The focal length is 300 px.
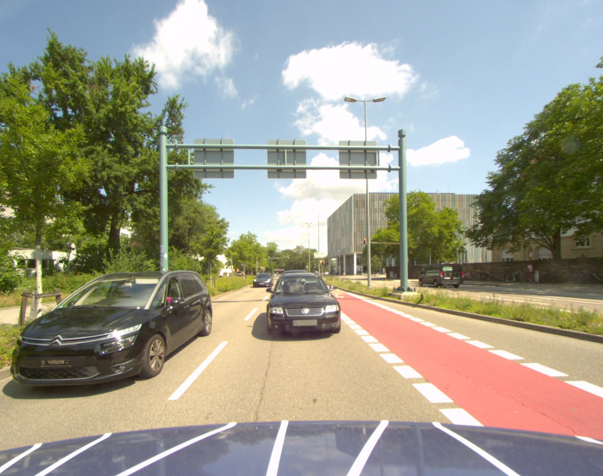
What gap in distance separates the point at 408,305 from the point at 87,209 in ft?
73.3

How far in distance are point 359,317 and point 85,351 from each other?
25.7 feet

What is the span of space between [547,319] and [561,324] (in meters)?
0.91

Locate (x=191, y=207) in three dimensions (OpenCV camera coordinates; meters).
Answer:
(-13.72, -3.63, 36.28)

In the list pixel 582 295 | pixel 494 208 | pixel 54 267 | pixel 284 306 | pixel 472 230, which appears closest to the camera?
pixel 284 306

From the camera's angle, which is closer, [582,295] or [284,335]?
[284,335]

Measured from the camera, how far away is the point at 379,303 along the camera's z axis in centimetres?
1312

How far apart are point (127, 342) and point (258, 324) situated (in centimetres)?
553

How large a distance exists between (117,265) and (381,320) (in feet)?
60.7

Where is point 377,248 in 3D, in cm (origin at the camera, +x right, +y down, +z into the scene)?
(1326, 213, 5382)

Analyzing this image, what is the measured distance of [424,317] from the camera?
371 inches

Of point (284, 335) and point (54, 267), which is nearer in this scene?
point (284, 335)

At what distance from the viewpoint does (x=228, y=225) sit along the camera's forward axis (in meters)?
41.5

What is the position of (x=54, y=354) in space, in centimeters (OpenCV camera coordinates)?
(-305, 143, 331)

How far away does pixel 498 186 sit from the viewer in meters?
32.3

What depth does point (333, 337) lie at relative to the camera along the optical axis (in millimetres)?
6641

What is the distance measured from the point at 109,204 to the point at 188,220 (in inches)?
502

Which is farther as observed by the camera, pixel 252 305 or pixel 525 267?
pixel 525 267

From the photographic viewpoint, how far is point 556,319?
7.35 metres

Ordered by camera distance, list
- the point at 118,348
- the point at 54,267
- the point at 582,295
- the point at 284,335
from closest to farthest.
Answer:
the point at 118,348 → the point at 284,335 → the point at 582,295 → the point at 54,267

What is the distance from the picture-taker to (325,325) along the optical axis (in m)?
6.11

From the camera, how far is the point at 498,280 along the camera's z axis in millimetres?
34421

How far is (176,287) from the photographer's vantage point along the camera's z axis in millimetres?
5600
